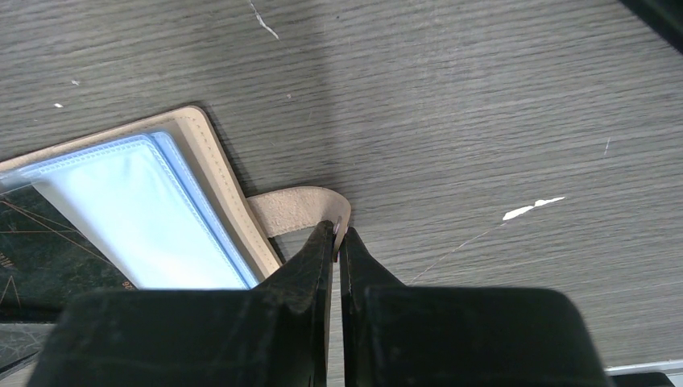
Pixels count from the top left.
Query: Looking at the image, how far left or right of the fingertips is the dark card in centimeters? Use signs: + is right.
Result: -12
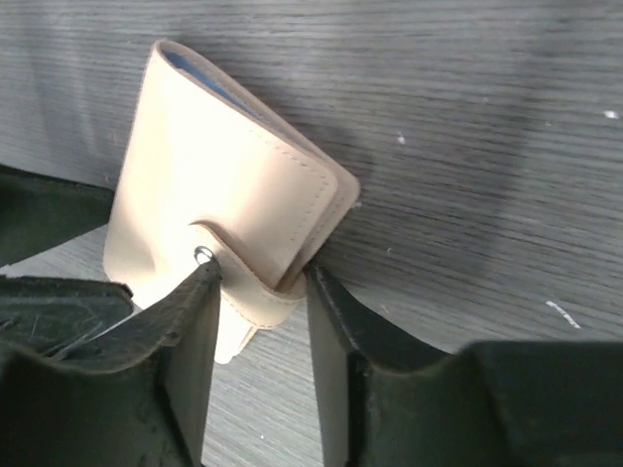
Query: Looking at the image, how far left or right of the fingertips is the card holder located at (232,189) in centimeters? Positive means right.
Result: -1
